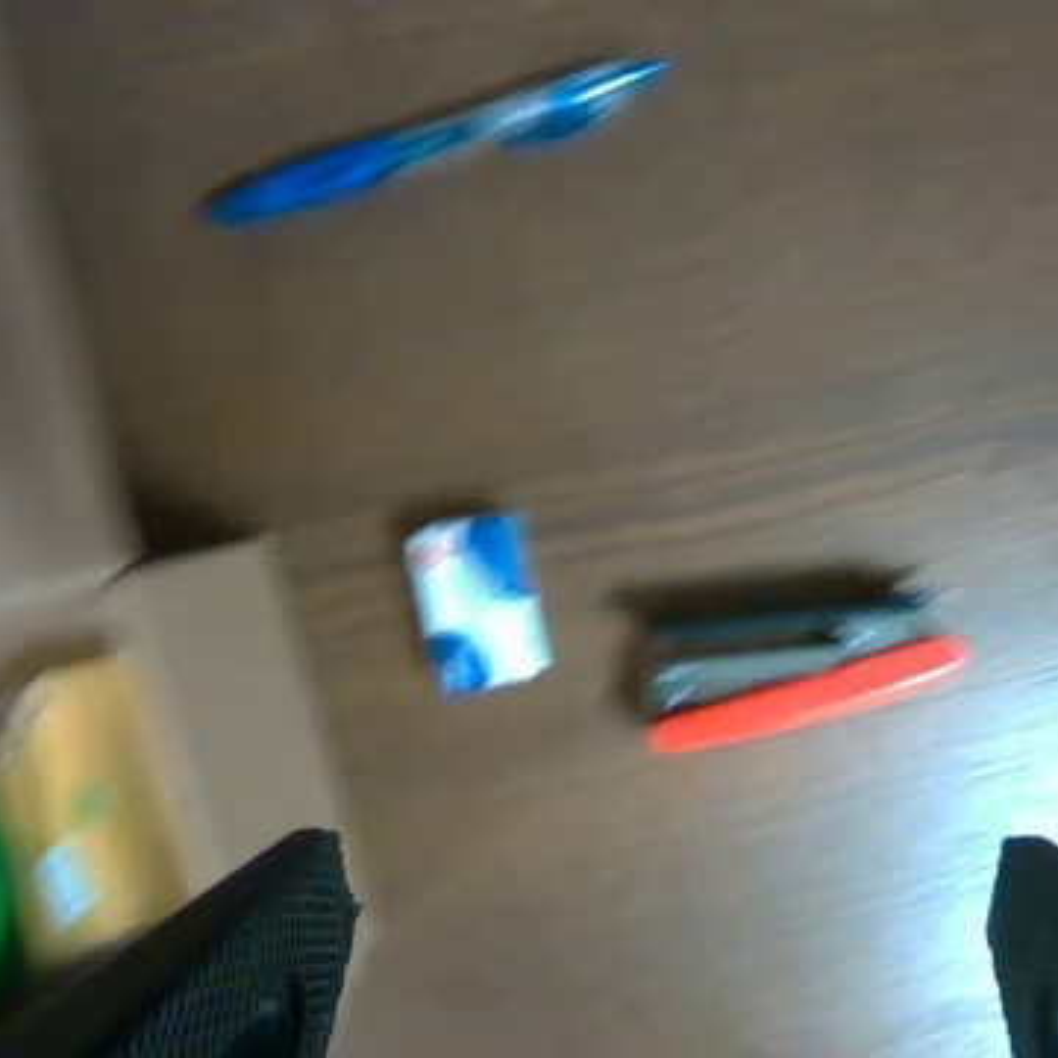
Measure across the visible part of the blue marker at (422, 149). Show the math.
Actual size ≈ 14.5 cm
Edge pixels: (207, 216), (650, 79)
Apparent size = sqrt((650 - 207)^2 + (216 - 79)^2) = 464 px
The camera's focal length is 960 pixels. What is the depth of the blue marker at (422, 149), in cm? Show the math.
Distance = focal length * actual size / apparent size = 960 * 14.5 / 464 = 30.0 cm
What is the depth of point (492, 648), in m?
0.299
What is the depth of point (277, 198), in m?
0.290
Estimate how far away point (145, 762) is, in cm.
28.4
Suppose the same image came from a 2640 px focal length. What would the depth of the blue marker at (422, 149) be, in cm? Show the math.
Distance = focal length * actual size / apparent size = 2640 * 14.5 / 464 = 82.5 cm
